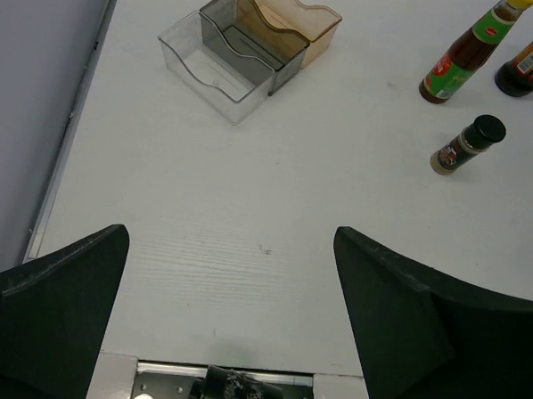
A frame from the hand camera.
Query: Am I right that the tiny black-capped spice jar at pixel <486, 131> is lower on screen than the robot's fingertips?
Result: No.
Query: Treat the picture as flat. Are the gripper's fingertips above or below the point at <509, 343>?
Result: Above.
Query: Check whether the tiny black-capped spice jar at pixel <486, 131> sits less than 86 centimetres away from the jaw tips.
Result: Yes.
